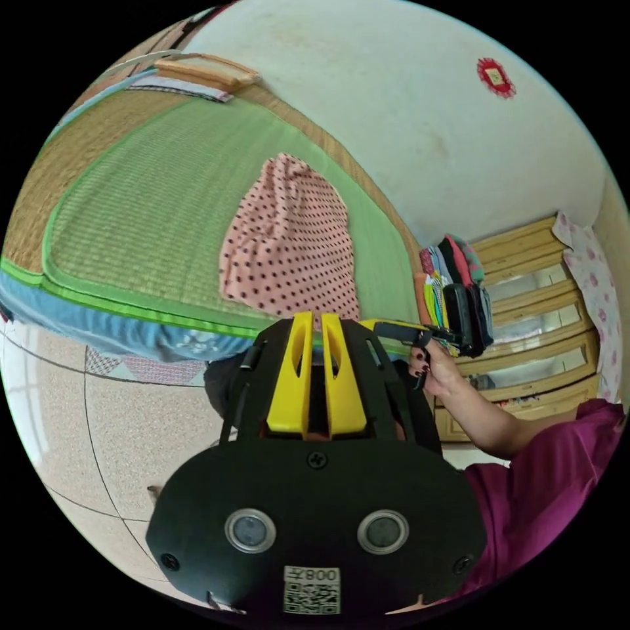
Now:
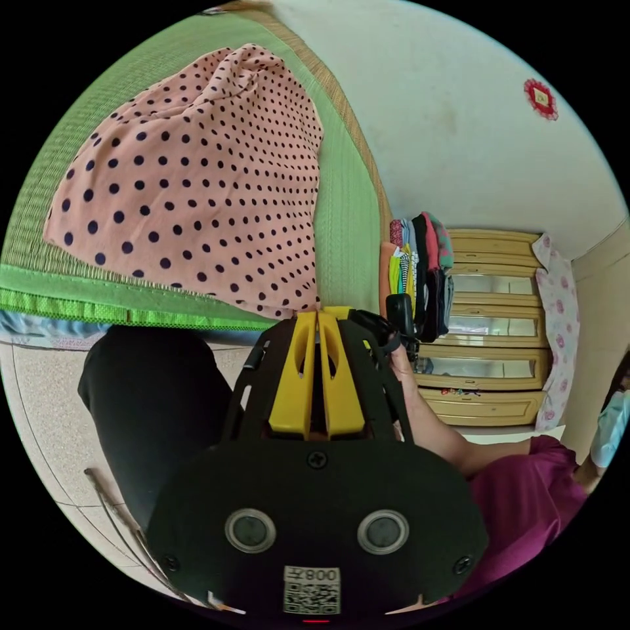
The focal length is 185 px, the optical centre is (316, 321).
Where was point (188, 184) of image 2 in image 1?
[292, 271]
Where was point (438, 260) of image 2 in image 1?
[470, 276]
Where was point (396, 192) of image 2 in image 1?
[418, 224]
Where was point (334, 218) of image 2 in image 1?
[368, 268]
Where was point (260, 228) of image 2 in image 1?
[327, 289]
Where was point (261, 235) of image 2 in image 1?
[328, 293]
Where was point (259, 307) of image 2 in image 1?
hidden
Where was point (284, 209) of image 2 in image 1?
[336, 273]
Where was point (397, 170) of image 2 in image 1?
[412, 205]
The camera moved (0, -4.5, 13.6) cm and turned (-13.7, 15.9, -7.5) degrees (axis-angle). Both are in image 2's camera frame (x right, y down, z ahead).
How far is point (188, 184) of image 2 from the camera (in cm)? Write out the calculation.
Same point in image 1: (292, 271)
Lens distortion: too large to triangulate
Depth by eye ~ 9.3 cm
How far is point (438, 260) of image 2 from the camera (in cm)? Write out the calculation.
Same point in image 1: (470, 276)
Lens distortion: too large to triangulate
Depth by eye ~ 106.9 cm
